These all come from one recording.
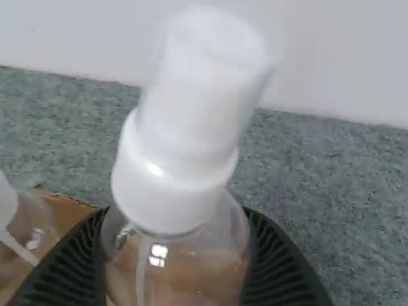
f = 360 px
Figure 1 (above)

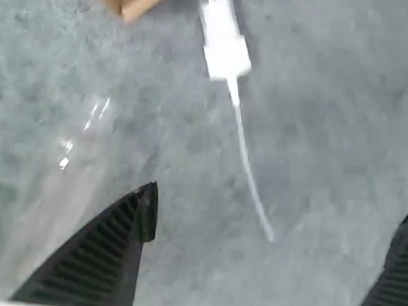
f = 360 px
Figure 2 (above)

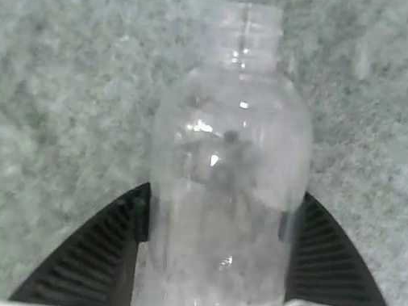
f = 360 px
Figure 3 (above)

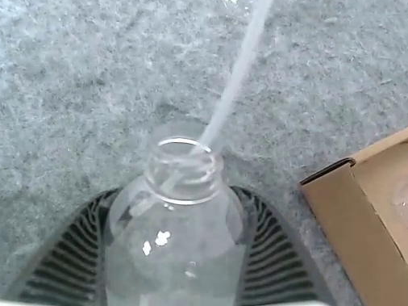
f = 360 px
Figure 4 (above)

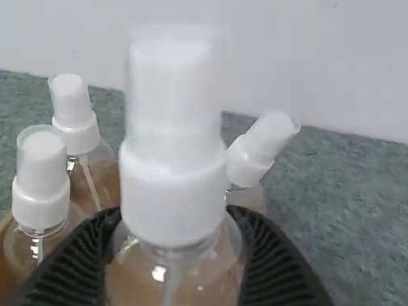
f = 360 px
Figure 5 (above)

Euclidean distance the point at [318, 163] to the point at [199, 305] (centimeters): 27.5
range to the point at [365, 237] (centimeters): 30.3
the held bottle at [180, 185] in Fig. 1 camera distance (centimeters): 7.8
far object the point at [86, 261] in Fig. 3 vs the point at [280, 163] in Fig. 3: point at [280, 163] in Fig. 3
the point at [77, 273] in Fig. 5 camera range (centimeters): 9.3
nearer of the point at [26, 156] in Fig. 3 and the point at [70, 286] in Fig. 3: point at [70, 286] in Fig. 3
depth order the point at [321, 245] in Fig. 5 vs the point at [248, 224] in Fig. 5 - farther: point at [321, 245] in Fig. 5
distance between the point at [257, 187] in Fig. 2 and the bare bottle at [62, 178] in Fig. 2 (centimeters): 12.3
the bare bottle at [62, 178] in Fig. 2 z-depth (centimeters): 22.1
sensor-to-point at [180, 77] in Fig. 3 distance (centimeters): 12.1
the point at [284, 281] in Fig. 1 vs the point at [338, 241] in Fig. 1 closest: point at [284, 281] in Fig. 1
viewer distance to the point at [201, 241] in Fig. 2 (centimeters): 25.1
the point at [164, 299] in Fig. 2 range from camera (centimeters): 26.6
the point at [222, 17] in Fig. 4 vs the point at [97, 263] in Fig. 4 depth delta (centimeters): 16.4
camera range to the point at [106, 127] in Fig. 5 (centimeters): 36.6
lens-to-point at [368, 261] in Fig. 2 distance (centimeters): 27.5
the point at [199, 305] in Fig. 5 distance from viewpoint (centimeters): 10.3
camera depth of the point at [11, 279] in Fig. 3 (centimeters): 13.9
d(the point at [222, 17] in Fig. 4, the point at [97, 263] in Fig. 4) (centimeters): 21.0
